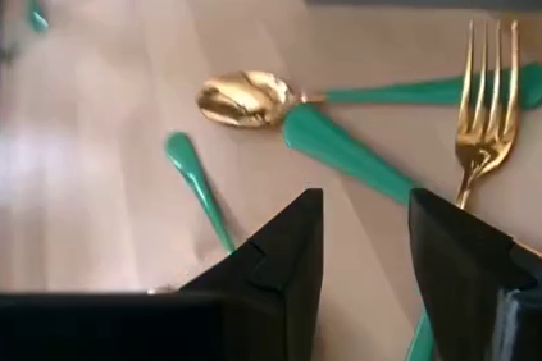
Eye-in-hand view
1. In the photo, is the gold spoon @ <244, 99> right or left of the gold fork @ <487, 110>?
Left.
2. Does moving the gripper forward 8 cm result in the fingertips stopping short of the gold fork @ <487, 110>? True or false?
False.
3. Would a 6 cm advance of the gripper push its fingertips past the spot where they're even with the gold spoon @ <244, 99>? True or false?
False.
